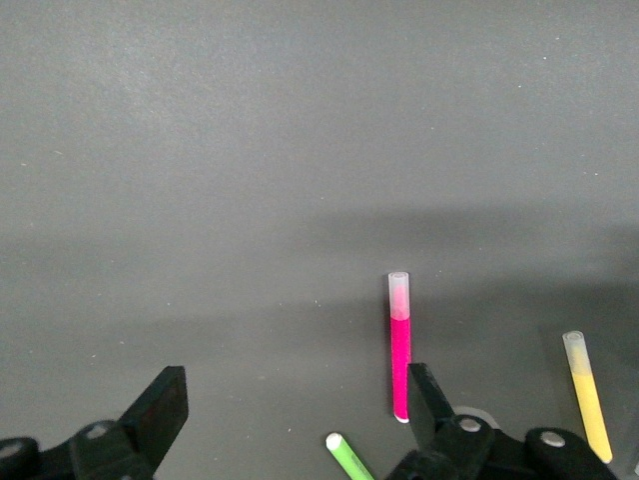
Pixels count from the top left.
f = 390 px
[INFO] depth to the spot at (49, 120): 27.1 centimeters
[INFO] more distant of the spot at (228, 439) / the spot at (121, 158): The spot at (228, 439)
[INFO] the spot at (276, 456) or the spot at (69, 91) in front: The spot at (69, 91)
